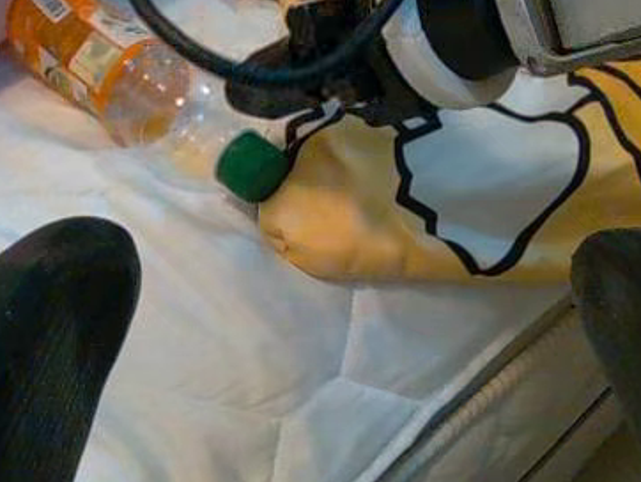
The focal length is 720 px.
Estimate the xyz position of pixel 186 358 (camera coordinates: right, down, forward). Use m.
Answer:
(-0.055, 0.049, 0.304)

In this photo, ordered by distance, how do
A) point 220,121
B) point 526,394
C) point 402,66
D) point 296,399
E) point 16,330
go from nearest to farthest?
point 16,330
point 402,66
point 296,399
point 220,121
point 526,394

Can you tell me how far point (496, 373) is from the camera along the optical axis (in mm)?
396

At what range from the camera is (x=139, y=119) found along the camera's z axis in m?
0.355

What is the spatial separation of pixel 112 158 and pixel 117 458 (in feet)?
0.487

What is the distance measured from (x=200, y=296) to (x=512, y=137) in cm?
17.0

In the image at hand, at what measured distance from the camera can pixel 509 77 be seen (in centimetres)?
23.4

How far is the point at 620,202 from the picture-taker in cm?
35.6

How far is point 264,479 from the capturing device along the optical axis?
0.978 ft

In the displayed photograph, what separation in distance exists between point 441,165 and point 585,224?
7.5 cm

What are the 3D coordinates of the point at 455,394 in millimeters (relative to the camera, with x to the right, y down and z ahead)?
(64, 73, 355)

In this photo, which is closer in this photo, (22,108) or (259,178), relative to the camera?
(259,178)

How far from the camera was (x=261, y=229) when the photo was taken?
1.096 feet

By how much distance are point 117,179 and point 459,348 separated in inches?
7.23

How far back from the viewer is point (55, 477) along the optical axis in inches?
3.19

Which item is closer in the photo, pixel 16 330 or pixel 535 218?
pixel 16 330

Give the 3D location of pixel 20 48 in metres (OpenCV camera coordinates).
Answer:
(-0.162, -0.104, 0.380)

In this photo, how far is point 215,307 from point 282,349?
0.034m

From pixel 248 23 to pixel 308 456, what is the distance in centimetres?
25.5

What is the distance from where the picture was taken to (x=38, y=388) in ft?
0.236

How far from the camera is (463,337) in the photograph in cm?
35.6

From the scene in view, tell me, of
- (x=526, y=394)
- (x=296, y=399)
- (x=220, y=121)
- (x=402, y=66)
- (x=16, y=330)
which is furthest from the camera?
(x=526, y=394)

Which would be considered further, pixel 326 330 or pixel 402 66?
pixel 326 330
